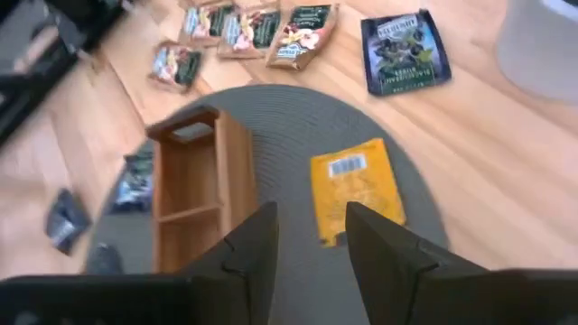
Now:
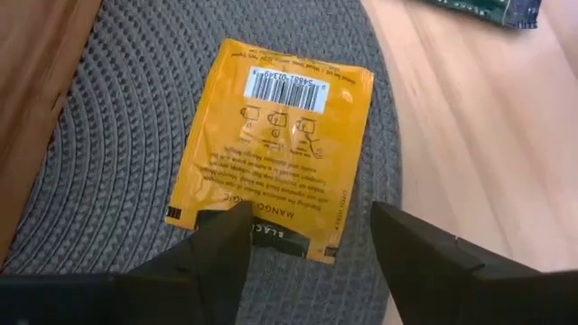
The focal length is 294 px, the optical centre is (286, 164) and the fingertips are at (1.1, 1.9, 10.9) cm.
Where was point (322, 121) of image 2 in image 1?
[369, 171]
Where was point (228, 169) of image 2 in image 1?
[338, 211]
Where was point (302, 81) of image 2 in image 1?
[351, 158]
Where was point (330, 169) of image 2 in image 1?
[382, 190]
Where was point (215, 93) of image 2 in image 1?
[317, 182]
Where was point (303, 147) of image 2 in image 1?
[365, 186]
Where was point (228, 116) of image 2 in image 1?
[328, 189]
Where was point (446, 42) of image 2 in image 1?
[414, 107]
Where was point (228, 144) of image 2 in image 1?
[333, 201]
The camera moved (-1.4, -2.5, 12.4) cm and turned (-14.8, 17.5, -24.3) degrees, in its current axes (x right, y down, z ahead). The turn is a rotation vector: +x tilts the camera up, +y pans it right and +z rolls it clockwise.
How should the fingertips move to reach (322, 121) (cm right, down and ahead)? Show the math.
Same point in image 1: (369, 171)
Lens distortion: small
With the camera's turn undone = (369, 171) rotated by (14.8, -17.5, 24.3) degrees = (286, 111)
Shift in x = 286 − 322 = -36 px
Pixels from centre = 286 − 286 = 0 px
Depth = (focal length × move right − pixels from centre × move ahead) / shift = (294 × (-1.4) − 0 × 12.4) / (-36) = (-411.6 − 0) / (-36) = -411.6 / (-36) = 11.4 cm
Right of the camera = (x − centre x) × depth / focal length = (322 − 286) × 11.4 / 294 = 1.4 cm
Down from the camera = (y − centre y) × depth / focal length = (121 − 164) × 11.4 / 294 = -1.7 cm
Offset = (right, down, depth) − fingertips = (1.4, -1.7, 11.4) − (1.1, 1.9, 10.9) = (0.3, -3.6, 0.5) cm
Would closing now pinch that exact spot? no
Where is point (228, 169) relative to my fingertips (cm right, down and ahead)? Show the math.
Same point in image 1: (338, 211)
Lens distortion: small
With the camera's turn undone = (338, 211) rotated by (14.8, -17.5, 24.3) degrees = (242, 134)
Shift in y = 134 − 169 = -35 px
Pixels from centre = 134 − 164 = -30 px
Depth = (focal length × move down − pixels from centre × move ahead) / shift = (294 × (-2.5) − (-30) × 12.4) / (-35) = (-735 − (-372)) / (-35) = -363 / (-35) = 10.4 cm
Right of the camera = (x − centre x) × depth / focal length = (228 − 286) × 10.4 / 294 = -2.1 cm
Down from the camera = (y − centre y) × depth / focal length = (169 − 164) × 10.4 / 294 = 0.2 cm
Offset = (right, down, depth) − fingertips = (-2.1, 0.2, 10.4) − (1.1, 1.9, 10.9) = (-3.2, -1.7, -0.5) cm
Would closing now pinch that exact spot? maybe
